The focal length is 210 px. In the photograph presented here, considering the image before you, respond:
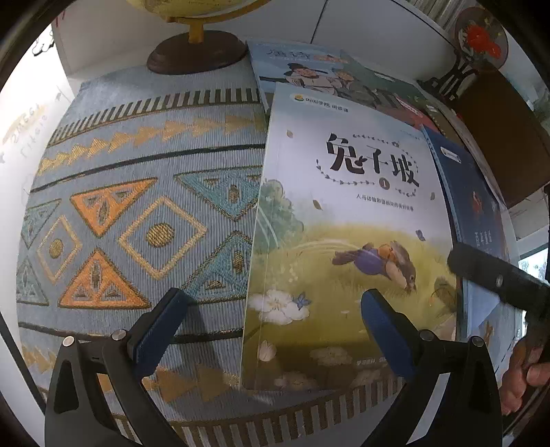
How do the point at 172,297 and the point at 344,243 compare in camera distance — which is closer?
the point at 172,297

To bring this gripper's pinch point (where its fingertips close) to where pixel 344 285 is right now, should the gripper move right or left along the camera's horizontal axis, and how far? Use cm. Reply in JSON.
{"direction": "right", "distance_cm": 4.6}

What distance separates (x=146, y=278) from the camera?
0.118 metres

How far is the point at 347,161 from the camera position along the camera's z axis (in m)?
0.163

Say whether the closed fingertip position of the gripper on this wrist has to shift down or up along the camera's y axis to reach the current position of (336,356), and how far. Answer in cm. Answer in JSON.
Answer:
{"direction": "down", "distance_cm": 4.4}

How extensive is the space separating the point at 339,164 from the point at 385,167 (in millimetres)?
48

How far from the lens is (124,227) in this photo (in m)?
0.127

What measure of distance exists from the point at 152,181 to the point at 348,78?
0.862 feet

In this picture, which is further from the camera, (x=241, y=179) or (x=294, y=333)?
(x=241, y=179)

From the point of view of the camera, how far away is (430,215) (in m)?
0.157

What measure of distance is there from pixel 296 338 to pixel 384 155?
0.559 feet

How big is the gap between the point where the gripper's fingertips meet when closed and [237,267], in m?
0.025

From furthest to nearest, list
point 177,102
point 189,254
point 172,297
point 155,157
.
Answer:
point 177,102 > point 155,157 > point 189,254 > point 172,297

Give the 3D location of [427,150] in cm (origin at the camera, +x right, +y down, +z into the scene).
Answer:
(17.5, -8.9, 17.9)

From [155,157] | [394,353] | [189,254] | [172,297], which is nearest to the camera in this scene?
[394,353]

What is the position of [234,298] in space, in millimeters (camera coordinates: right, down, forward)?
(-24, 43, 126)

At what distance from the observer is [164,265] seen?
0.408 feet

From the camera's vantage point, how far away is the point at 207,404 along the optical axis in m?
0.095

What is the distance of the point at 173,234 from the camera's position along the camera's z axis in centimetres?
13.3

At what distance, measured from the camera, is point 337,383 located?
0.336 ft

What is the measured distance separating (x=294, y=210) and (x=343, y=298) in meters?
0.067

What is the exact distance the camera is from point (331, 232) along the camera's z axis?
0.461ft

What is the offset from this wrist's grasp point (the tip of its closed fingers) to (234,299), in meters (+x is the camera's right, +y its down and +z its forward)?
(-0.023, 0.009, -0.005)

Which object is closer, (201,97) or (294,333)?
(294,333)

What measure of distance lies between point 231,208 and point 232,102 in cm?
12.7

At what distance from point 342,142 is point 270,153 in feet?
0.223

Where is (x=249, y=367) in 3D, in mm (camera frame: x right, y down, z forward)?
(-13, 79, 102)
